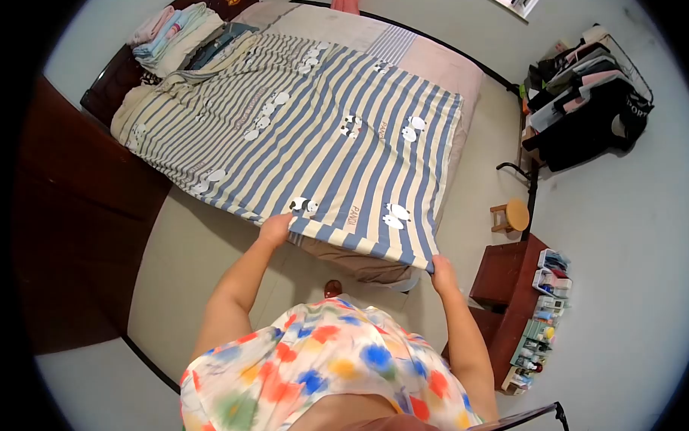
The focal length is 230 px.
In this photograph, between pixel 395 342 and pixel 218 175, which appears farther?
pixel 218 175

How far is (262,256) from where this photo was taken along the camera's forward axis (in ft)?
1.75

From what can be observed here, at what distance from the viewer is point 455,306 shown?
1.536 feet

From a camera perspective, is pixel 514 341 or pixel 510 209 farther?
pixel 510 209

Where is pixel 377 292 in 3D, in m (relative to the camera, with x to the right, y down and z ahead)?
(0.210, 0.508, 1.459)

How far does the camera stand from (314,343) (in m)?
0.27

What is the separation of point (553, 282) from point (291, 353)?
1.42 meters

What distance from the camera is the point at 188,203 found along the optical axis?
127.6 cm

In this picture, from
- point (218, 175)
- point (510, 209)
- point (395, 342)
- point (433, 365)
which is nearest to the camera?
point (433, 365)

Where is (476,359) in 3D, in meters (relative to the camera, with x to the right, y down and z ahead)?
(0.265, 0.295, 0.349)

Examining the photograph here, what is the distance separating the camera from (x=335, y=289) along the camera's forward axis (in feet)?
4.38

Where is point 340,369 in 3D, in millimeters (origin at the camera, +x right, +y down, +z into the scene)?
(-8, 190, 241)

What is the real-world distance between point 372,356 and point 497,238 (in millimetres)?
1603

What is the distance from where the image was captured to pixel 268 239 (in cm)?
57.6

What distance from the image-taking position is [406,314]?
136.6 cm

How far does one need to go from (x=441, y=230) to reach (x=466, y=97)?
0.93 metres

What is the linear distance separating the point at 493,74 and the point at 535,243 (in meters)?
1.83

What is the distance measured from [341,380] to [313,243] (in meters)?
0.85

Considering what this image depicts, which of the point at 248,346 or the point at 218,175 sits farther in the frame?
the point at 218,175

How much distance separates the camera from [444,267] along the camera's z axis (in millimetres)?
572

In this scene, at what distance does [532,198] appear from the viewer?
4.908ft

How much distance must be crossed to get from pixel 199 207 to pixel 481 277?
1879 millimetres

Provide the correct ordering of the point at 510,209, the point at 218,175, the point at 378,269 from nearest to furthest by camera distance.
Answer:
the point at 218,175 < the point at 378,269 < the point at 510,209
